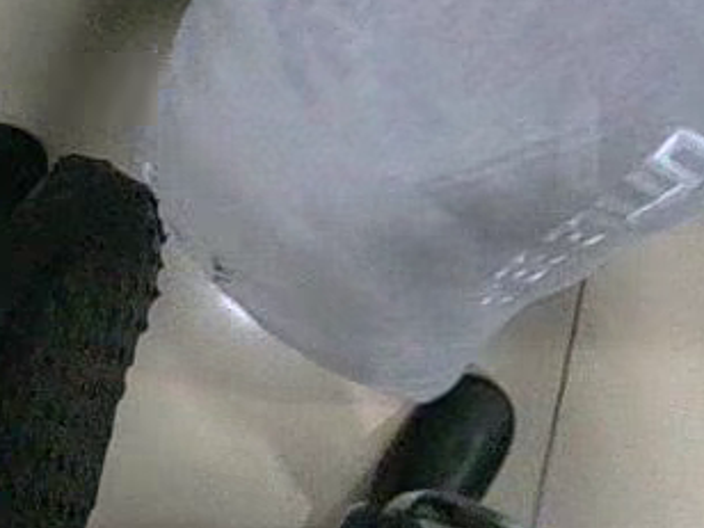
The depth of the light grey pillow at pixel (494, 74) is 0.32 m.
Depth-wise, of the surface at (218, 494) and the surface at (504, 264), the nearer is the surface at (504, 264).
The surface at (597, 417) sits 0.64 m from the camera.
The range from the camera to the surface at (634, 165) is 0.34 m.
